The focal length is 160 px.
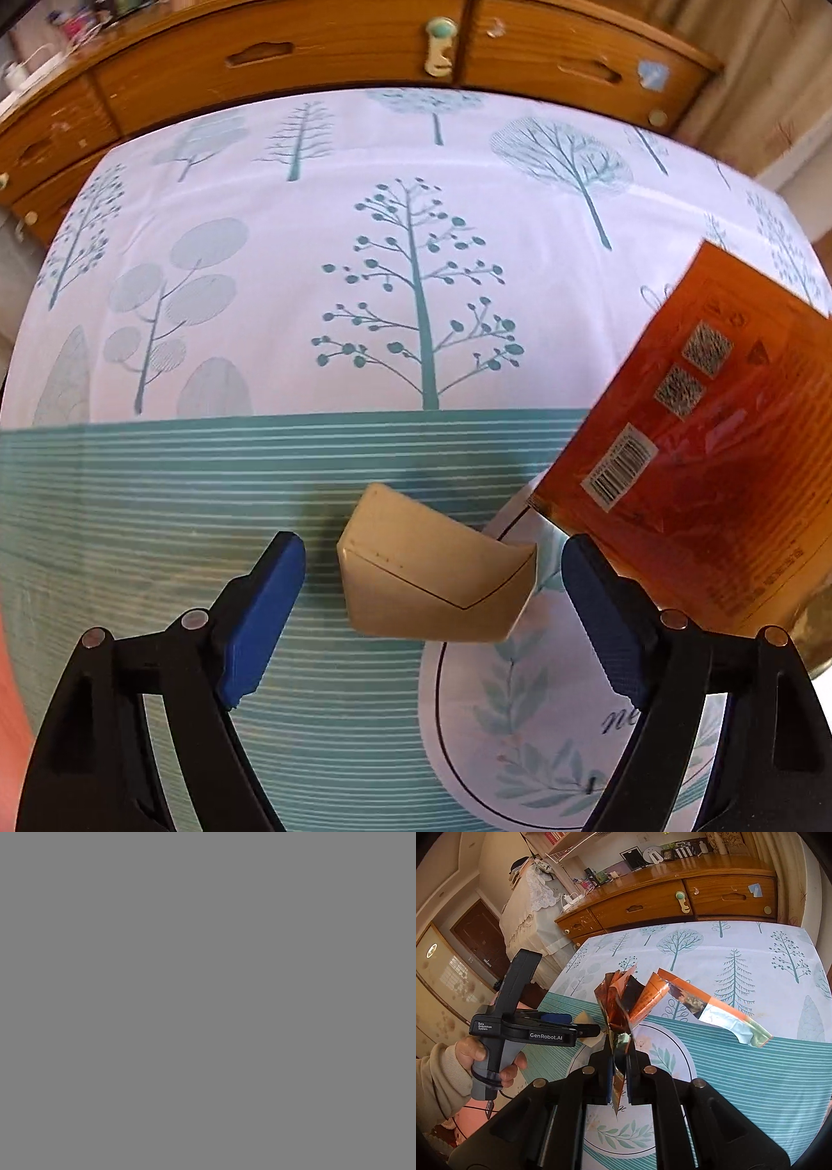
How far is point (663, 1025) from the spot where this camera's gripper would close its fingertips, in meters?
0.098

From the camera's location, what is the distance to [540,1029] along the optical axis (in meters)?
0.154

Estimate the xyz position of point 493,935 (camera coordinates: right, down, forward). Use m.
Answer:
(-2.568, -1.222, 2.344)

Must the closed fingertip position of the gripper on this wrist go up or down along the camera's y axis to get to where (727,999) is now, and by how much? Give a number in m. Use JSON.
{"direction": "up", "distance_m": 0.032}

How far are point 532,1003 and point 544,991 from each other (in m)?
0.271

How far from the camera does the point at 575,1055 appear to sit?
0.252 metres

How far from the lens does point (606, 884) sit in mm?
896

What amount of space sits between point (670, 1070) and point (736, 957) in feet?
0.653

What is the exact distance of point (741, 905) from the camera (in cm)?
34.5

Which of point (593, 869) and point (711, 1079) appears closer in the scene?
point (711, 1079)

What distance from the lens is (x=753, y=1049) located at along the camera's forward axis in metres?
0.125

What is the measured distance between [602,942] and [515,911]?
1316 mm

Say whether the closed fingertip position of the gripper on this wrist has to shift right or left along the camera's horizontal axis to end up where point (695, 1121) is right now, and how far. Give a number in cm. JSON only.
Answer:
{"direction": "right", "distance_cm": 3.2}

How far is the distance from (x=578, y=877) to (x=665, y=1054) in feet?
4.101

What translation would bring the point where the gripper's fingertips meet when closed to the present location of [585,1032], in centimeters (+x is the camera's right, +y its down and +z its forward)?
(-4.9, 1.4, 8.6)

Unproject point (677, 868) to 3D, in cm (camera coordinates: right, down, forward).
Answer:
(22.4, -49.7, 45.0)

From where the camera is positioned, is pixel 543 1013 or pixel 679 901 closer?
pixel 543 1013

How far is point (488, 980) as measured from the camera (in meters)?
2.360

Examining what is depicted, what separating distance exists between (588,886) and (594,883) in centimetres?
5.0

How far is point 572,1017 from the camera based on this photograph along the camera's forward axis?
1.041ft

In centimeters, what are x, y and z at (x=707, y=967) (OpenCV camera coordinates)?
(13.9, -4.5, 22.3)

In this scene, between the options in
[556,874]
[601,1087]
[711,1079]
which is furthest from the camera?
[556,874]

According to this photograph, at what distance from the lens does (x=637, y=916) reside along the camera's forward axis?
0.636 metres

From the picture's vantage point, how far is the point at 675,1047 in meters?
0.182

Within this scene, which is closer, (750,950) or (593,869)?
(750,950)

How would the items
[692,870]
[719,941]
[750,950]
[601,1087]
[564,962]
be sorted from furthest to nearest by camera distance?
[564,962], [692,870], [719,941], [750,950], [601,1087]

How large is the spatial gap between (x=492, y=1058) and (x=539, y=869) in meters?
1.223
